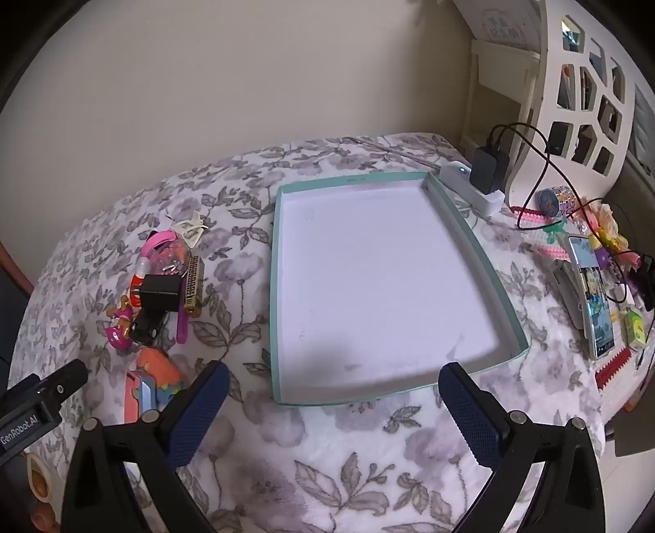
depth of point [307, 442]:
7.1 inches
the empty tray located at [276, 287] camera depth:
9.5 inches
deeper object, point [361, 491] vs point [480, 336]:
Point [480, 336]
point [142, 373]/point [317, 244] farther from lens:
Point [317, 244]
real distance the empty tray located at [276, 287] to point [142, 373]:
6.7 inches
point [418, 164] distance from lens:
15.7 inches
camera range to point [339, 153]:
17.1 inches
